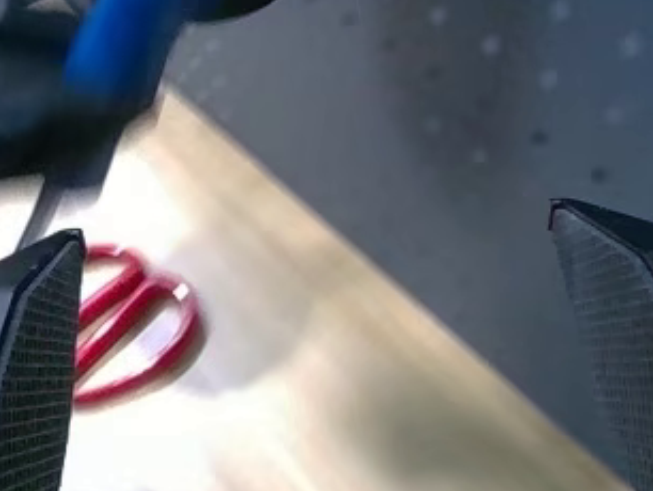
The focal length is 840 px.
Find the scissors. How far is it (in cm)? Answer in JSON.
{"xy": [124, 302], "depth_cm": 39.9}
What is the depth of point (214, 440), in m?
0.355
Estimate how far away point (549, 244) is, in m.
0.284
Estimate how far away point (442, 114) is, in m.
0.295
